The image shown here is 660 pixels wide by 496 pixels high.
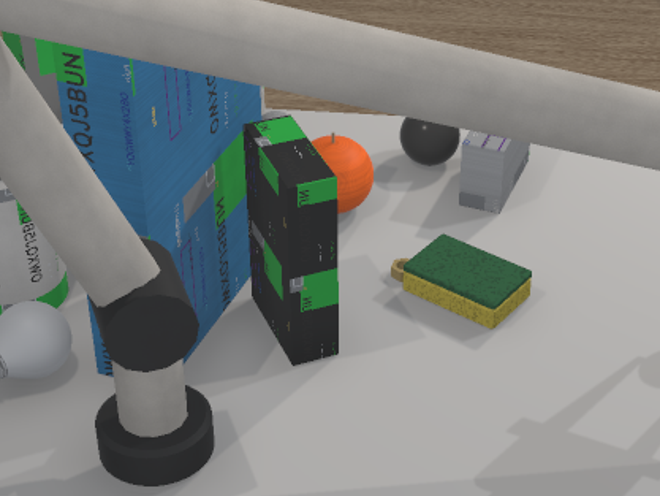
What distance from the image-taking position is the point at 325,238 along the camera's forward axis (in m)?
1.087

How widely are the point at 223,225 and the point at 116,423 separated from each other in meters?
0.199

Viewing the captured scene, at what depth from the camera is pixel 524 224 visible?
51.26 inches

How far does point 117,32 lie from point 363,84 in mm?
140

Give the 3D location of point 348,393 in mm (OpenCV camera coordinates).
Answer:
(14, 111, 1117)

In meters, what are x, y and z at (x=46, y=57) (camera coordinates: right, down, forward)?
(-0.253, -0.170, 1.341)

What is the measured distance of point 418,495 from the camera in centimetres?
102.7

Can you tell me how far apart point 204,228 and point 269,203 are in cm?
6.2

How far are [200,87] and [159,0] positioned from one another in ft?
0.821

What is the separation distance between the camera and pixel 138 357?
3.193ft

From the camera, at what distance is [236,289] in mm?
1217

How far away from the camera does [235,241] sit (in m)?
1.193

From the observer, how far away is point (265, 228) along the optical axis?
3.705ft

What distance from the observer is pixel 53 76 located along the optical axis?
4.440 ft
